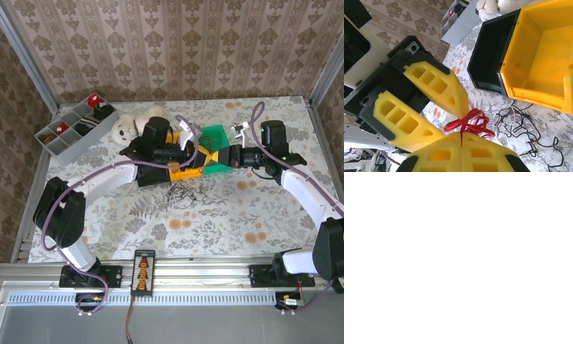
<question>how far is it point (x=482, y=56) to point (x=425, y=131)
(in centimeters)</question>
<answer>32.5 cm</answer>
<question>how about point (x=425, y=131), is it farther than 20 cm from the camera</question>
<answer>no</answer>
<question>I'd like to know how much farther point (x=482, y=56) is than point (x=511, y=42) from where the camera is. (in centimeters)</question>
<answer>11.0 cm</answer>
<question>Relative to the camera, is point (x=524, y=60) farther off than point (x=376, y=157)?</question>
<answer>no</answer>
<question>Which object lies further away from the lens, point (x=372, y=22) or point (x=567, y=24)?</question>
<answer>point (x=372, y=22)</answer>
